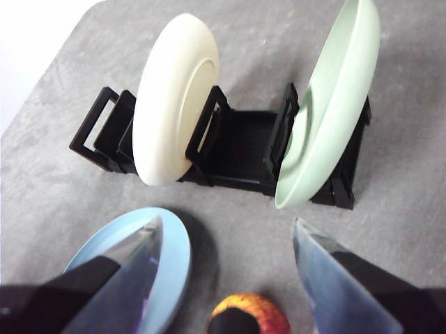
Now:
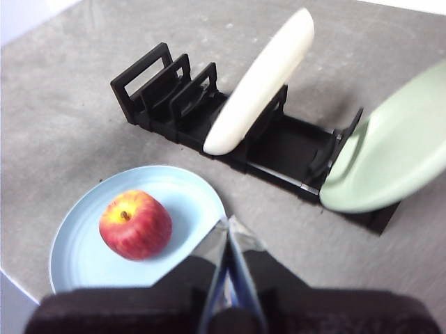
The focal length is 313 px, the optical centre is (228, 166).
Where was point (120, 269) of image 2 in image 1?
hidden
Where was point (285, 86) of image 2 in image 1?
[215, 87]
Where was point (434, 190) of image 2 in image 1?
[404, 135]
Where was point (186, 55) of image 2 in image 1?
[125, 90]
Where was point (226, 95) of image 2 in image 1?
hidden
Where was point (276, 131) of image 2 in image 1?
[232, 131]
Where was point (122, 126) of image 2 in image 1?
[102, 177]
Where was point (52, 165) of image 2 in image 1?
[56, 235]
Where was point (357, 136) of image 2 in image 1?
[305, 108]
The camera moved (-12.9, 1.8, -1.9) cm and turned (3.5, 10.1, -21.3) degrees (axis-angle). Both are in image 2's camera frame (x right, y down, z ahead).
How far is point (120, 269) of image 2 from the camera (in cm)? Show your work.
In image 1: hidden, so can't triangulate
Depth by eye ~ 35.8 cm
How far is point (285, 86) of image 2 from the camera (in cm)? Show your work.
In image 1: (215, 87)
Lens distortion: small
Corrected for the turn = (215, 87) rotated by (-3.5, -10.1, 21.3) degrees = (187, 96)
Parallax in x = 187 - 285 = -98 px
Pixels from centre = 187 - 228 = -41 px
Depth = (focal length * move right - pixels from centre * move ahead) / parallax = (313 * (-12.9) - (-41) * (-1.9)) / (-98) = (-4037.7 - 77.9) / (-98) = -4115.6 / (-98) = 42.0 cm
